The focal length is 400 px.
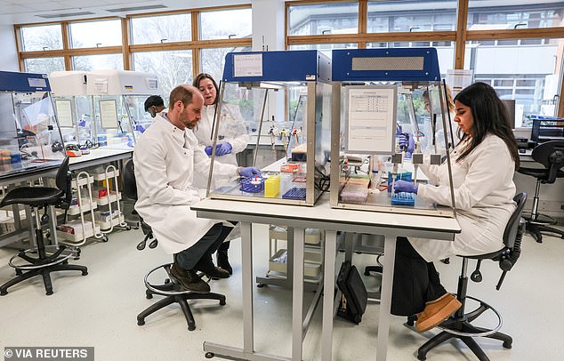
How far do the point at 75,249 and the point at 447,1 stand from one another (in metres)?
4.65

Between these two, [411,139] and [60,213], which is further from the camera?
[60,213]

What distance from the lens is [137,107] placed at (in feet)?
14.4

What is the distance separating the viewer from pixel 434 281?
6.49 feet

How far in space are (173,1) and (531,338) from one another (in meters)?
5.01

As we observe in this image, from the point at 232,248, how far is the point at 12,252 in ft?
5.90

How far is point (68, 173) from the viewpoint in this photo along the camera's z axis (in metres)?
2.76

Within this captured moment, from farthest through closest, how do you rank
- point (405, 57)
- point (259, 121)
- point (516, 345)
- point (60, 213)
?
point (60, 213) → point (259, 121) → point (516, 345) → point (405, 57)

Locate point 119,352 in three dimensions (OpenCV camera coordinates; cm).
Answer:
(-81, 86, 198)

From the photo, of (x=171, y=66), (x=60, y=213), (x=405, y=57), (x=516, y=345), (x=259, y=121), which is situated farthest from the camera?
(x=171, y=66)

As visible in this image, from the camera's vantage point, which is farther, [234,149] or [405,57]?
[234,149]

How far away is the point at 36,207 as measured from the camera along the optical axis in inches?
110

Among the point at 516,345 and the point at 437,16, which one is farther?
the point at 437,16

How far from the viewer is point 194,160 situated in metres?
2.57

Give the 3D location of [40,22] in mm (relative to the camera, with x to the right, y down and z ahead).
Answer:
(-3901, -2550, 6418)

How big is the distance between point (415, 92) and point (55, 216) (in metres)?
2.98

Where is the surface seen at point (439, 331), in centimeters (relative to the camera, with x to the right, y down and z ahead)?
(87, 83, 218)

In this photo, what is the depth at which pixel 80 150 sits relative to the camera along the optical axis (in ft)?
11.7

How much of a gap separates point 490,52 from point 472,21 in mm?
411

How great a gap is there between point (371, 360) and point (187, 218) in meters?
1.16

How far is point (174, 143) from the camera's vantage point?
2.21m

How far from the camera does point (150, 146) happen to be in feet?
6.81

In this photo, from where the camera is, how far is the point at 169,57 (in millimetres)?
5742
